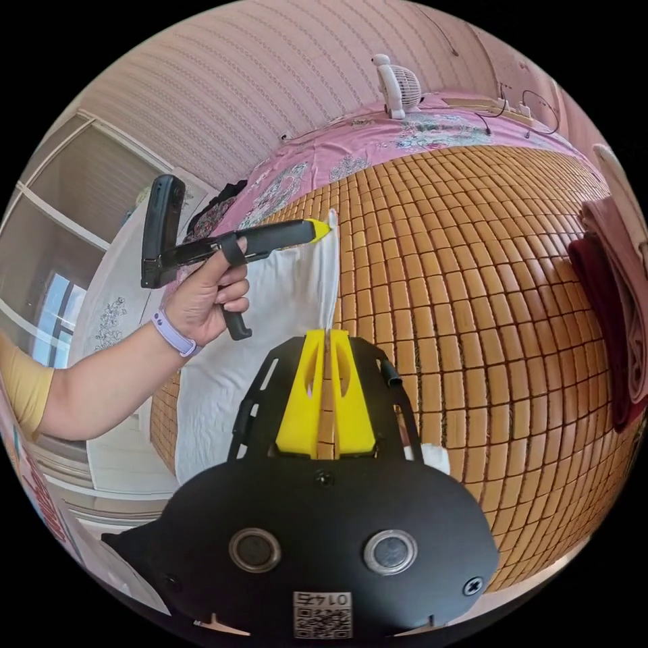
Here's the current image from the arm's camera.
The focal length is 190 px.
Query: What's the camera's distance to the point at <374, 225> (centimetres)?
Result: ~29.8 cm.
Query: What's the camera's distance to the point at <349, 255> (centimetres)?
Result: ~30.4 cm.
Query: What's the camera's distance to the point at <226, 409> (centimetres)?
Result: ~33.1 cm.
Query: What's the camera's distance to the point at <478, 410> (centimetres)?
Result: ~14.6 cm.
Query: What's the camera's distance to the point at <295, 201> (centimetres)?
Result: ~48.1 cm.
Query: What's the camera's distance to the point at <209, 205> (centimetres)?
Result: ~107.3 cm.
